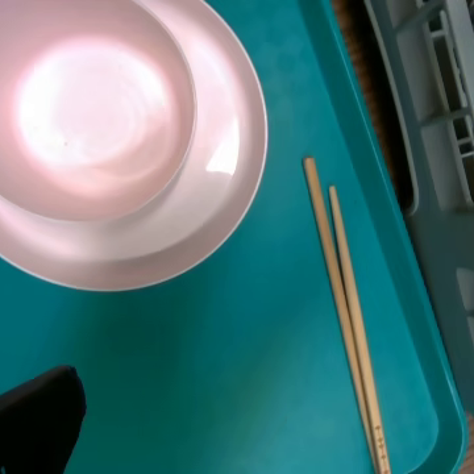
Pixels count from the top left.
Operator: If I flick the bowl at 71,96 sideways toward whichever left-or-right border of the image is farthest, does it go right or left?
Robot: Right
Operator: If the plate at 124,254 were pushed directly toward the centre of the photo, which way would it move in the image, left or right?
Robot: Right
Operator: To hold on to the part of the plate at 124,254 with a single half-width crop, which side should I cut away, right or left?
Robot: Right
